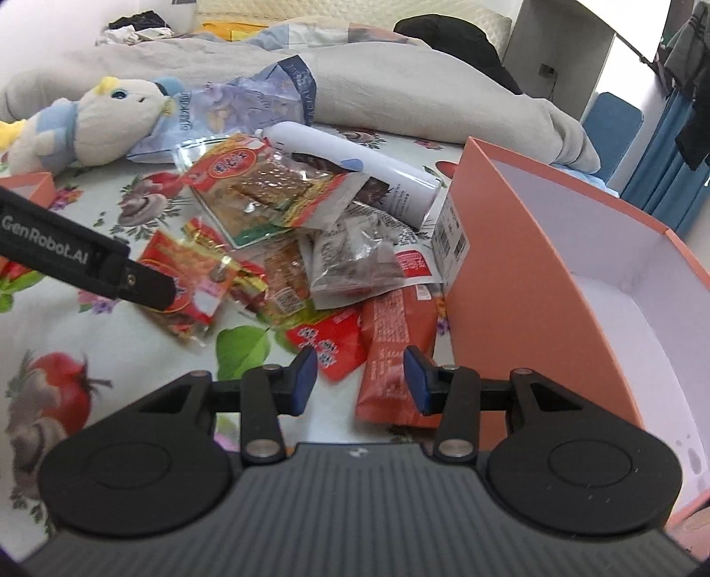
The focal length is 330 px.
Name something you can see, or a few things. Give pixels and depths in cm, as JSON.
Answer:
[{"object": "orange-red pouch", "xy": [392, 341], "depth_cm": 20.1}, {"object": "orange box", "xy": [523, 275], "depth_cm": 15.7}]

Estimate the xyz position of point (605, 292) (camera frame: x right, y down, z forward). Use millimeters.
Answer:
(325, 24, 348)

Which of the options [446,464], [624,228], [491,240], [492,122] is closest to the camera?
[446,464]

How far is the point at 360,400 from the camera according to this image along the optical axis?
0.17m

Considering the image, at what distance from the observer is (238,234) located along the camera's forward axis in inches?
9.60

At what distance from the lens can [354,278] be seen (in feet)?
0.74

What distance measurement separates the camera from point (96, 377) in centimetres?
14.8

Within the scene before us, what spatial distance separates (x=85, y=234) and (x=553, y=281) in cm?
18.6

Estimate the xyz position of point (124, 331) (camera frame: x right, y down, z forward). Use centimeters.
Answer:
(-15.9, 3.9, 17.9)

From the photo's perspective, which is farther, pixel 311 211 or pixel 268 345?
pixel 311 211

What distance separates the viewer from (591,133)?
1.38 m

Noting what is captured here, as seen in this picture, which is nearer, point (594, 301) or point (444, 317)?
point (444, 317)

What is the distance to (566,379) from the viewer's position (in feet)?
0.35

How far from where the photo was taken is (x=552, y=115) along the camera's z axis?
2.226 ft

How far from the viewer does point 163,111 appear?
319 millimetres

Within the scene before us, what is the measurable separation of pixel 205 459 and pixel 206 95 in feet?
1.42

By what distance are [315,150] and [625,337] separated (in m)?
0.42

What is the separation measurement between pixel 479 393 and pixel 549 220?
1.006 feet
